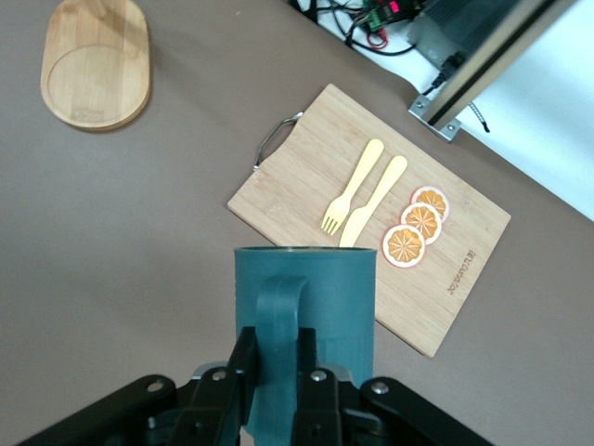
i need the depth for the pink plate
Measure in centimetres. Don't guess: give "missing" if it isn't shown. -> missing
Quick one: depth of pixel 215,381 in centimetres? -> 11.5
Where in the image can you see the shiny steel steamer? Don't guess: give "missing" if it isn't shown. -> missing
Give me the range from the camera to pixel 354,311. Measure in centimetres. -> 16.8
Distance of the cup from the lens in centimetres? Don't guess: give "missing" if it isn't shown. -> 16.2
